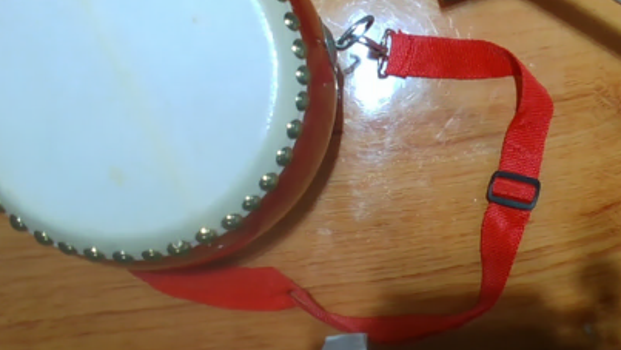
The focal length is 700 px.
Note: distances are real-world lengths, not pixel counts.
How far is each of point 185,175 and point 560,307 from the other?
24.2 cm

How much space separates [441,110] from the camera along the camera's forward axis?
419 millimetres

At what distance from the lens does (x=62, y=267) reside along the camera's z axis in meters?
0.441

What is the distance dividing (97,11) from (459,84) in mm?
209

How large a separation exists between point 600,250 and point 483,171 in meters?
0.086

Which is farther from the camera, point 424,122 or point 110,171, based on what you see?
point 424,122

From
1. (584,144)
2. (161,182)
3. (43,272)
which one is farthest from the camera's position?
(43,272)

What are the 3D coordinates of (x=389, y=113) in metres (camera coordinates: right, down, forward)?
(0.048, -0.038, 0.422)

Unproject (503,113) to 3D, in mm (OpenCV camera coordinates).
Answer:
(117, -38, 415)

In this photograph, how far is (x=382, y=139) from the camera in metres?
0.422

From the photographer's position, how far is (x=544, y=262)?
1.358ft

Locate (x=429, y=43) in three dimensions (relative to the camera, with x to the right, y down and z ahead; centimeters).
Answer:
(7.1, -7.9, 41.5)

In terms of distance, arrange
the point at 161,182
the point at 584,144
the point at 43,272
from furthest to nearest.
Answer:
1. the point at 43,272
2. the point at 584,144
3. the point at 161,182

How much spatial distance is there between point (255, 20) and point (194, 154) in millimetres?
65

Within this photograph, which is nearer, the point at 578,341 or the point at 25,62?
the point at 25,62

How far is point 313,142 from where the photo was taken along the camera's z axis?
13.52 inches

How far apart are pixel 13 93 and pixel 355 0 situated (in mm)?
199

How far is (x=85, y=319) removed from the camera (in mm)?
440

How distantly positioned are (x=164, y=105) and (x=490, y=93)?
0.200 meters

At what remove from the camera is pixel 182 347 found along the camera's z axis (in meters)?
0.435

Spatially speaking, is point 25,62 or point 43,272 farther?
point 43,272

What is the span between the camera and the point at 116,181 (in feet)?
1.049

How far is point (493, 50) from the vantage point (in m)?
0.407
